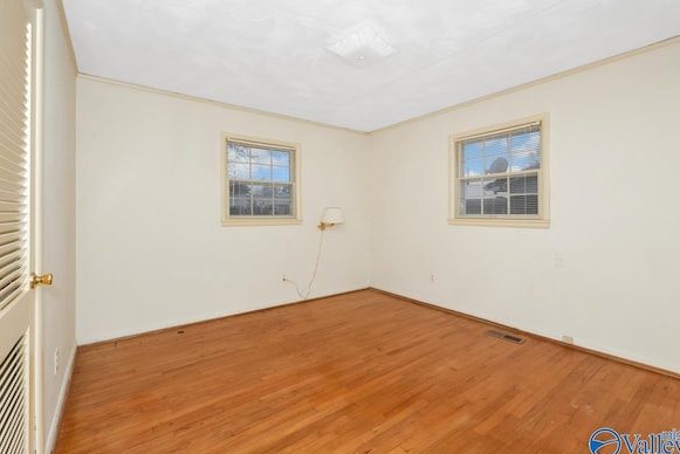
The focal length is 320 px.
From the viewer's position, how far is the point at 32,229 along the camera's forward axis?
4.66 feet

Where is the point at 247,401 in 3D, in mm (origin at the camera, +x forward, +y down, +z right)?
(2248, 1208, -642)

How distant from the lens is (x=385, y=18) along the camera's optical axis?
2.27 m

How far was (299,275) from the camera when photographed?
183 inches

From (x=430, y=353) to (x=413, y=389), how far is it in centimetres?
66

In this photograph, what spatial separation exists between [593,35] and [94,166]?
14.9 ft

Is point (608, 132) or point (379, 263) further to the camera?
point (379, 263)

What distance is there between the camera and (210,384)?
2.48 meters

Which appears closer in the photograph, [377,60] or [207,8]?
[207,8]

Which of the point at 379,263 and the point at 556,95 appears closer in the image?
the point at 556,95

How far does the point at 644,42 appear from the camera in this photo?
8.59 feet

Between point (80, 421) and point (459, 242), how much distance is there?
155 inches

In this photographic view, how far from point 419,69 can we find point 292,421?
3118 mm

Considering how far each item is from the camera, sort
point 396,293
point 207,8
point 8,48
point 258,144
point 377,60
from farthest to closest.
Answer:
point 396,293 > point 258,144 > point 377,60 > point 207,8 > point 8,48

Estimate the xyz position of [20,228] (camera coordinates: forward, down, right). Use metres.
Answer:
(1.30, 0.01, -1.30)

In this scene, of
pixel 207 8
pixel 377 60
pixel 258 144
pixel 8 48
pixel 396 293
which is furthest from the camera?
pixel 396 293

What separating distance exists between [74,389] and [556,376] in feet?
12.1

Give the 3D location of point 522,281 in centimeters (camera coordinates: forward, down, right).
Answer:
(355, 59, 198)

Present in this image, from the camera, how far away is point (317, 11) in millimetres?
2179

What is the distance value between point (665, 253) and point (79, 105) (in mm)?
5369

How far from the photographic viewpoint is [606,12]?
2.22 meters

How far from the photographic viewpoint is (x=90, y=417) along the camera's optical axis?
2057 mm

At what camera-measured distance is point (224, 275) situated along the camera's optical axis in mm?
3982
